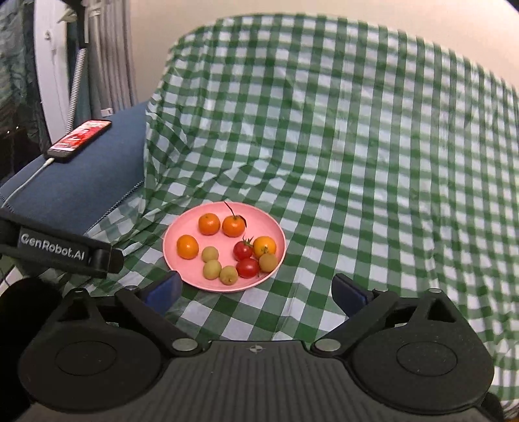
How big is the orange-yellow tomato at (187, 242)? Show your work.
Real size ~ 3.8 cm
Endpoints: (187, 234), (187, 259)
Size in pixels = 259 - 234 = 25 px
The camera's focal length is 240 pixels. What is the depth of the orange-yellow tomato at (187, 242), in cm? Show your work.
Depth = focal length * real size / size in pixels = 240 * 3.8 / 25 = 36.5 cm
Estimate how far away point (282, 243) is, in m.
0.39
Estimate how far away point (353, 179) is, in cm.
55.8
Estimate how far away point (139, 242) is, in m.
0.38
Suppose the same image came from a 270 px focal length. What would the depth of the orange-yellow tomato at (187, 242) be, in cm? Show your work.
Depth = focal length * real size / size in pixels = 270 * 3.8 / 25 = 41.0 cm
